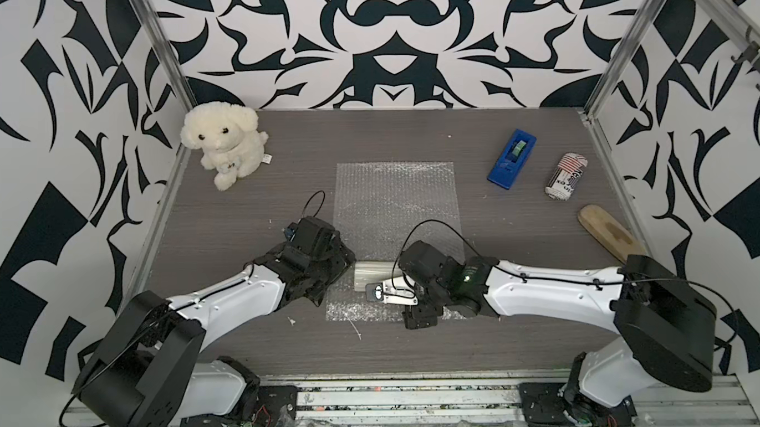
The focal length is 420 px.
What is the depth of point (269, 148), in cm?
112.8
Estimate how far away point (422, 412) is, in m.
0.756
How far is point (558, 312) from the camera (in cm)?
52.8
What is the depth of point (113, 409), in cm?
41.5
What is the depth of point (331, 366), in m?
0.809
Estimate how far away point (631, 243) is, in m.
0.928
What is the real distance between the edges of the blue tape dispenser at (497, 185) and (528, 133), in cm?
15.5
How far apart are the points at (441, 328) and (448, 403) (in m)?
0.134
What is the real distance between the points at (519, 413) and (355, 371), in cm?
30.5
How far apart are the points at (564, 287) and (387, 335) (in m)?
0.432
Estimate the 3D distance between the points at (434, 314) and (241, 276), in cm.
36.7
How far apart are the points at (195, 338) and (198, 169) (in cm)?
72.3
